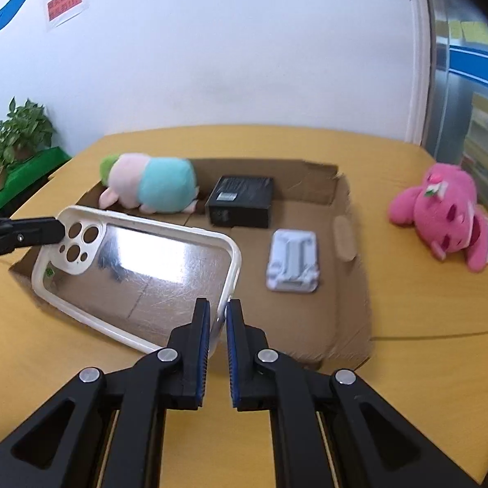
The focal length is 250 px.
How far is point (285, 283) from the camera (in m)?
0.30
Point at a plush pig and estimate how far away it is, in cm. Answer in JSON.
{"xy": [155, 184], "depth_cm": 41.1}
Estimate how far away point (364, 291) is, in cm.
21.0
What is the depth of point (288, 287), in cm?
30.3
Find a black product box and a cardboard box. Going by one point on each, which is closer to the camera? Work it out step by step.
Black product box: pixel (240, 201), depth ≈ 39.0 cm
Cardboard box: pixel (324, 327), depth ≈ 26.5 cm
Compare the depths: 26.5 < 39.0
Closer to the camera: cardboard box
